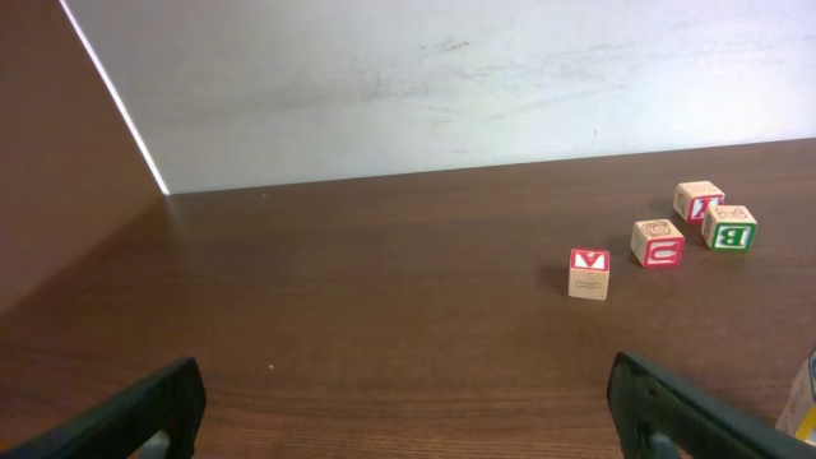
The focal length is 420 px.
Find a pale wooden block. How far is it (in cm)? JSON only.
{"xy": [698, 195], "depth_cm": 40.6}
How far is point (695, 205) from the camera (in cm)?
41.0
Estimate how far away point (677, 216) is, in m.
0.437
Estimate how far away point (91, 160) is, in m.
0.613
